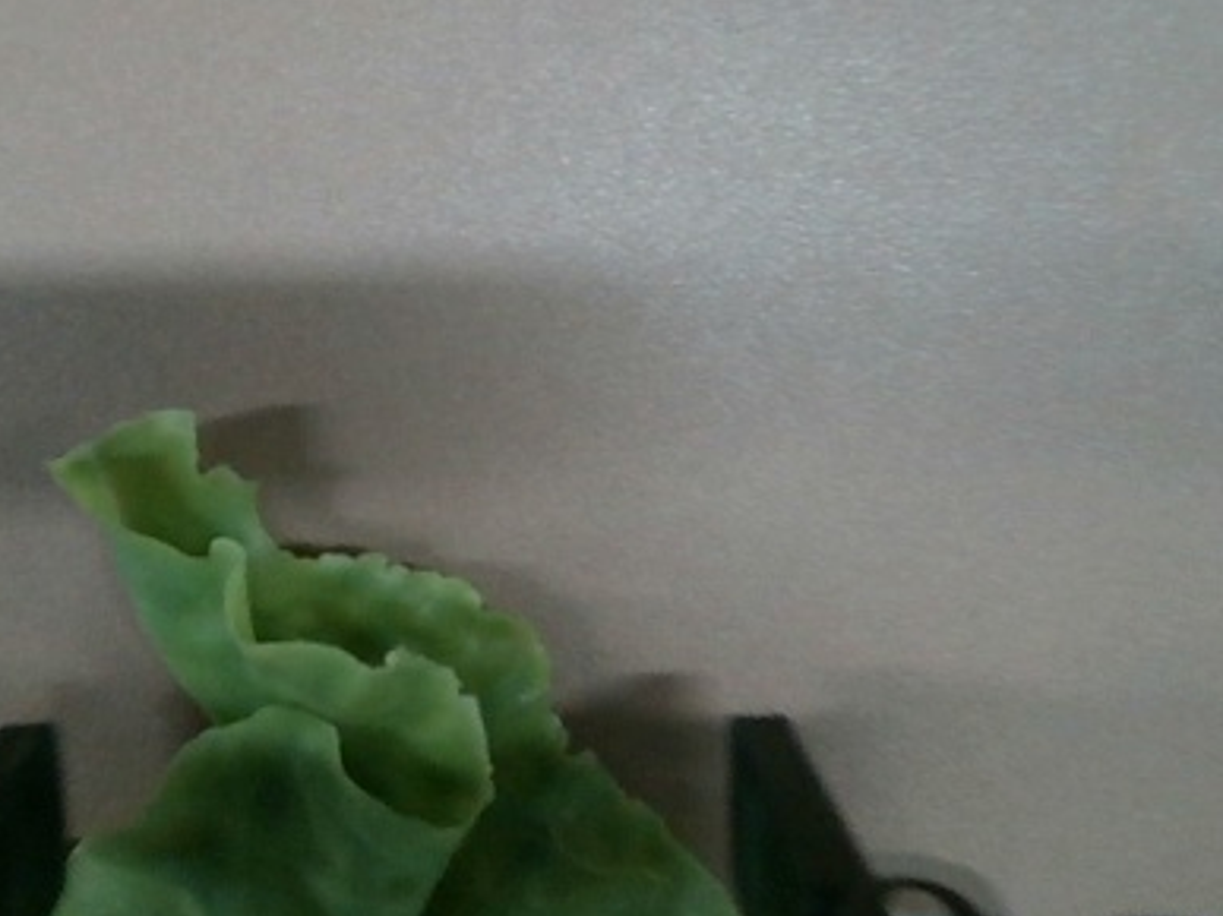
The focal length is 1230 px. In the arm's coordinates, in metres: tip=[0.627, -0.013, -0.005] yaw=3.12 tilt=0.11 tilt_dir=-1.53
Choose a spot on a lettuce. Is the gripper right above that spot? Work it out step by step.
Lettuce: at (383, 863)
Where the gripper would land: (398, 746)
Gap right in the picture ≈ 0.000 m
Gap up in the picture ≈ -0.001 m
Picture right, in the arm's axes = (cos(yaw), sin(yaw)) = (cos(3.12), sin(3.12)) = (-1.000, 0.022)
Picture up, in the arm's axes = (-sin(yaw), cos(yaw)) = (-0.022, -1.000)
Move = gap right × picture right + gap up × picture up = 0.000 × (-1.000, 0.022) + (-0.001) × (-0.022, -1.000) = (0.000, 0.001) m
Goal = tip + move = (0.627, -0.013) + (0.000, 0.001) = (0.627, -0.012) m
Length of the move = √(0.000² + 0.001²) = 0.001 m
Lined up (within 0.02 m)? 0.001 < 0.02, so yes
